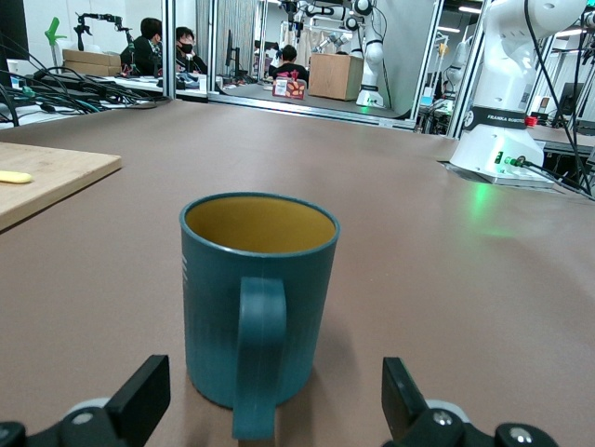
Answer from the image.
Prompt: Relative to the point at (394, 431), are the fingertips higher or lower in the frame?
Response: higher

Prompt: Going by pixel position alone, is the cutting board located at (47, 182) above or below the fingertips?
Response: above

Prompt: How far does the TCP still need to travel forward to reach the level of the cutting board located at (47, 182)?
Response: 25.3 centimetres

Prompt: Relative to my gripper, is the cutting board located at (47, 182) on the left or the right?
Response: left

